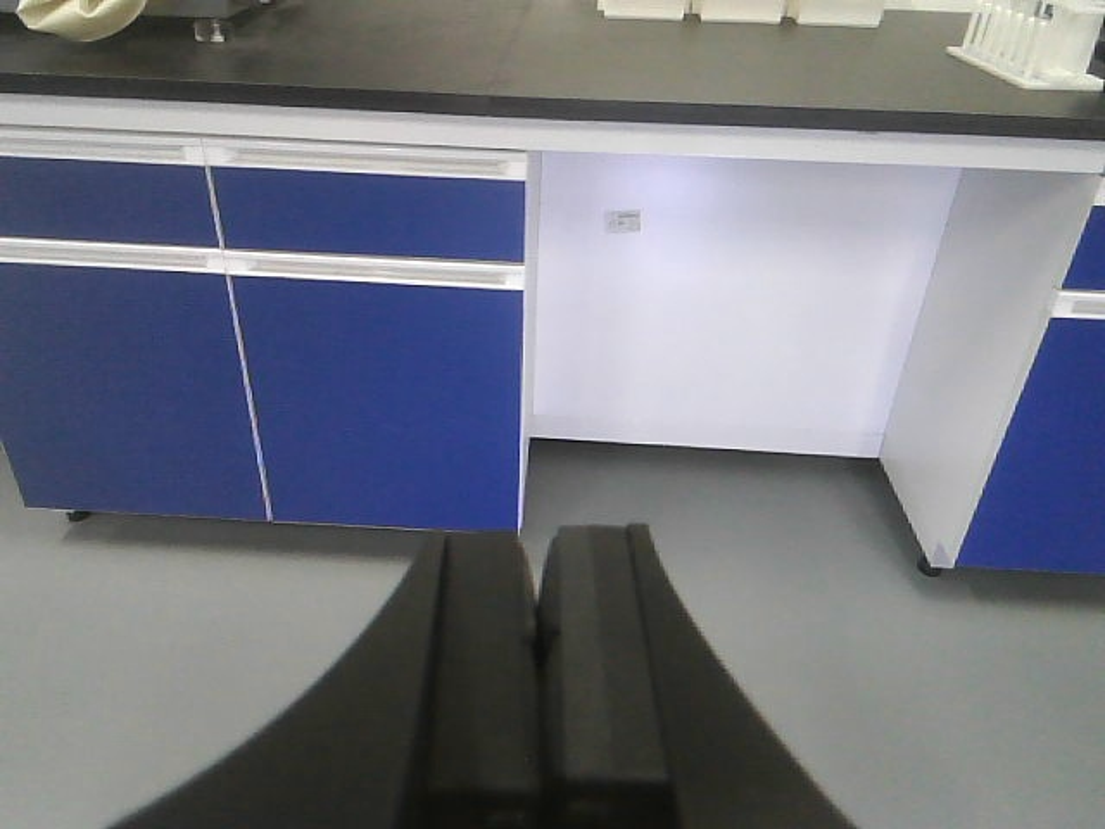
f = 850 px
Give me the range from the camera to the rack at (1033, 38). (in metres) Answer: 1.063 m
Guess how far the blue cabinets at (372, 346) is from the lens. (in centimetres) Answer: 114.5 cm
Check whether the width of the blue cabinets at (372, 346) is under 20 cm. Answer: no
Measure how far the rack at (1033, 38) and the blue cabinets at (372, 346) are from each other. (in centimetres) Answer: 91.6 cm
